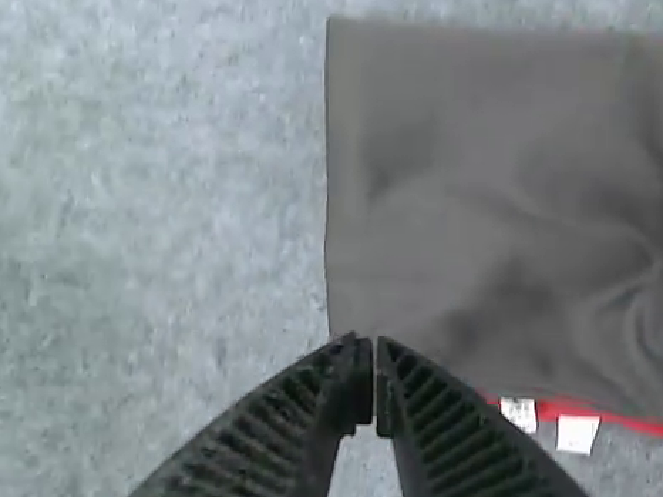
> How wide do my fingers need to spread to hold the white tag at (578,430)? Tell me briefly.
About 1.4 cm, judging by the image.
